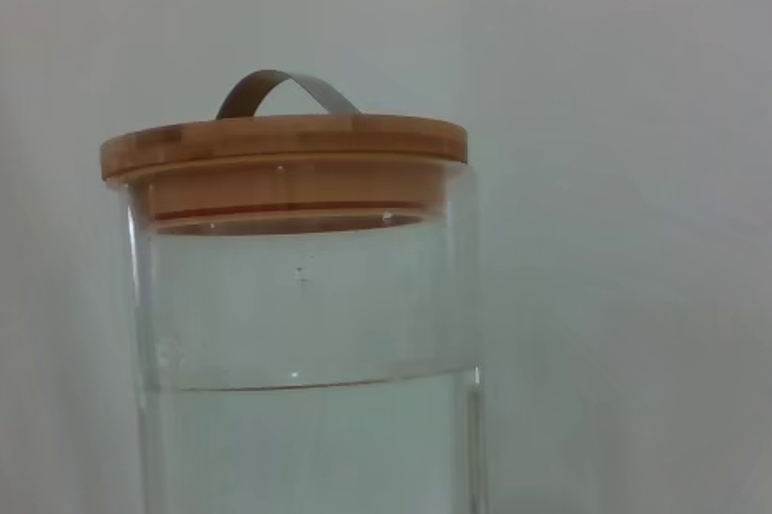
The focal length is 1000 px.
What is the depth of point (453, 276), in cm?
41.7
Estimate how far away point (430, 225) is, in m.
0.402
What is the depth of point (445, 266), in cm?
41.1
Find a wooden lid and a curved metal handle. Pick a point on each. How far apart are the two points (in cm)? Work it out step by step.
Wooden lid: pixel (132, 155), depth ≈ 38.5 cm
Curved metal handle: pixel (250, 92), depth ≈ 43.1 cm
Difference in the image plane ≈ 5.5 cm
Depth difference = 43.1 - 38.5 = 4.6 cm
Total distance = sqrt(difference in the image plane^2 + depth difference^2) = sqrt(5.5^2 + 4.6^2) = 7.2 cm
